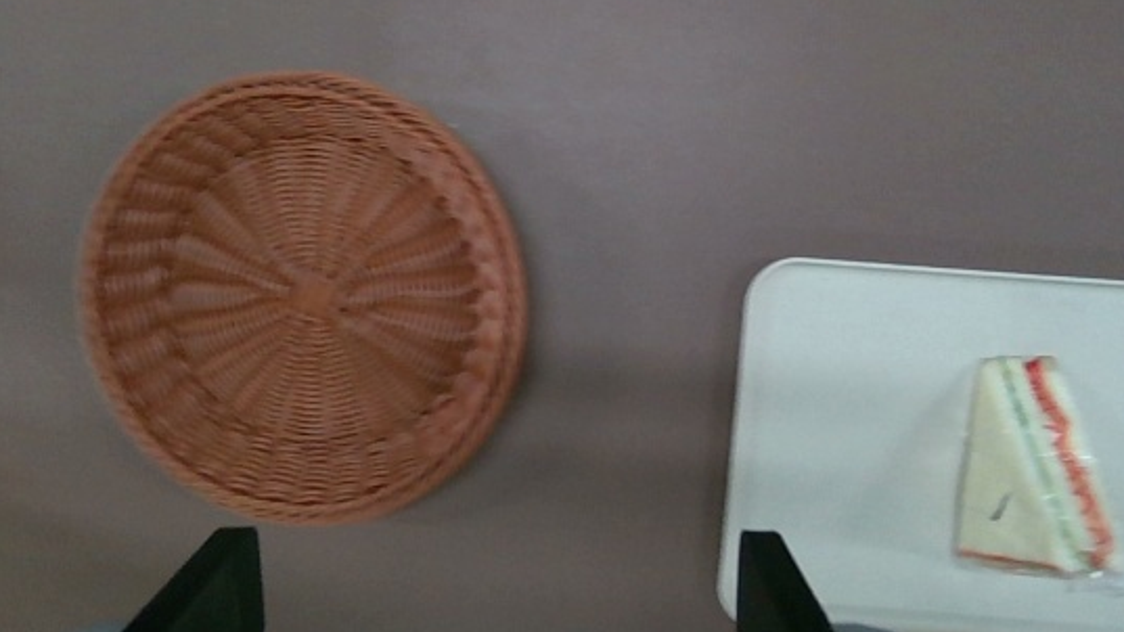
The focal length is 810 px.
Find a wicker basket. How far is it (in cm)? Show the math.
Pixel: (302, 273)
Endpoints: (302, 74), (302, 522)
Size in pixels = 522 - 74 = 448 px
Actual size: about 28.8 cm
Distance from the camera = focal length * actual size / size in pixels = 810 * 28.8 / 448 = 52.1 cm
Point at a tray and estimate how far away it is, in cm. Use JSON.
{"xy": [861, 352], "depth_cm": 55.8}
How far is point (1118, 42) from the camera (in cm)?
53.2
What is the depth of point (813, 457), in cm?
56.6
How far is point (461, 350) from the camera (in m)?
0.56
